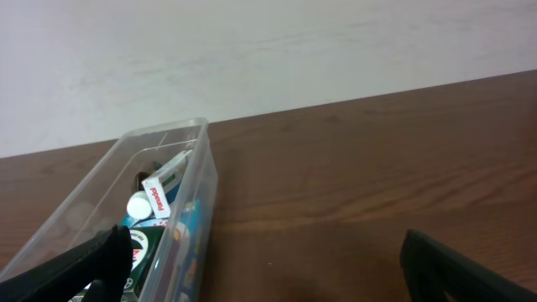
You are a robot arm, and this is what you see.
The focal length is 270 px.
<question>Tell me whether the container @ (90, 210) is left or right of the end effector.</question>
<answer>Left.</answer>
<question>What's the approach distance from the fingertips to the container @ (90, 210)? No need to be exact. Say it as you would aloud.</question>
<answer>Seventeen centimetres.</answer>
